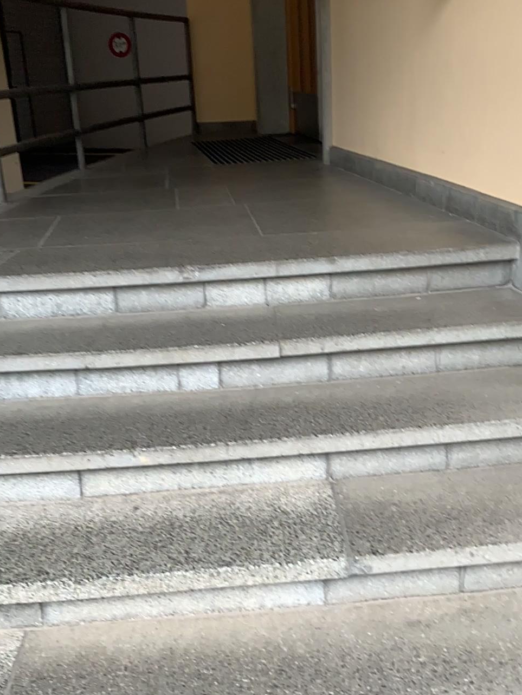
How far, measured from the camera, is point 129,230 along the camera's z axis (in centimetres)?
307

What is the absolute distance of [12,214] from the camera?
354cm

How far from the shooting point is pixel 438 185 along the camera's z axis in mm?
3420

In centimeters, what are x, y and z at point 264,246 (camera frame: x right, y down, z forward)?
(1, -32, 274)

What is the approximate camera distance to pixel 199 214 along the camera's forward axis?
3.24 metres

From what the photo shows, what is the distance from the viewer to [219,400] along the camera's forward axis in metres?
2.30

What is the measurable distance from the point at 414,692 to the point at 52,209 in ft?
8.48

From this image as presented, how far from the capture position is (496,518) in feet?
6.40

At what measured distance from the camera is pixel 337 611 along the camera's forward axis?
6.06ft

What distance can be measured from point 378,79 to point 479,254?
169cm

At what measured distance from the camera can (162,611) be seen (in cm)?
187

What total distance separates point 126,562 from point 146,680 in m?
0.27

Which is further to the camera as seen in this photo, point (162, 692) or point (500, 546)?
point (500, 546)

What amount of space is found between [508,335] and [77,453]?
118cm

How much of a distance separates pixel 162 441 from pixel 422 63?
2.06m

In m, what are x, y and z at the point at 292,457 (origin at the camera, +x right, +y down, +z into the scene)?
(0.08, 0.27, 2.13)

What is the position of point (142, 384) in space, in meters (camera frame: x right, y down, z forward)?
(-0.33, 0.10, 2.38)

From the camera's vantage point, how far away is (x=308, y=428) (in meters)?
2.16

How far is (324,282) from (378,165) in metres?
1.74
